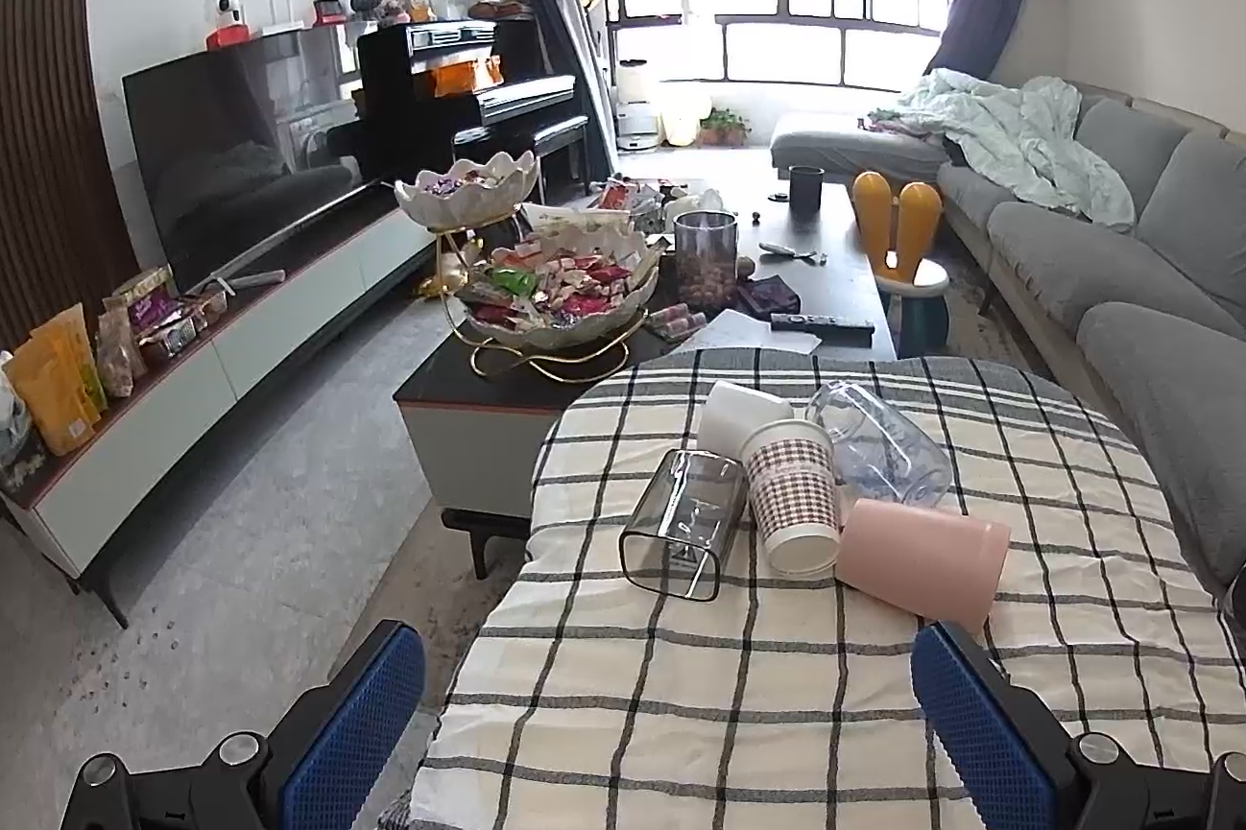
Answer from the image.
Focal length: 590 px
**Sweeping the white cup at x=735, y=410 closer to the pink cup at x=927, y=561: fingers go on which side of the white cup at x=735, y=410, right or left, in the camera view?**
left

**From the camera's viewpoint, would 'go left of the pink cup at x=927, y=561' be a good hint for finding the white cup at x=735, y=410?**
yes

